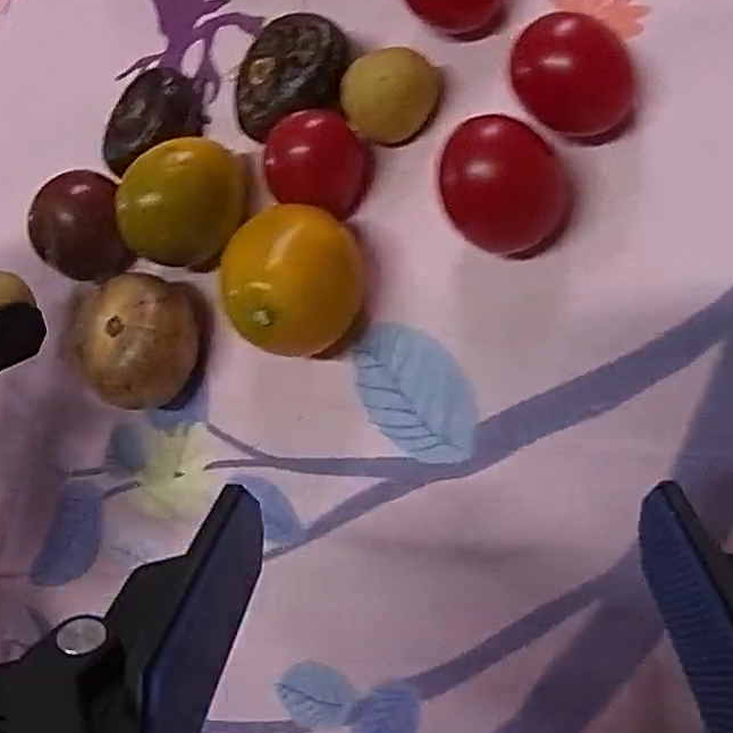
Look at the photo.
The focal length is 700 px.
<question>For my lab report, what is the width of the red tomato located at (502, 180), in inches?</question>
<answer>Probably around 1.4 inches.</answer>
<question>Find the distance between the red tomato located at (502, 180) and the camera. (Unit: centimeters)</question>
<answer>15.2 centimeters, roughly.</answer>
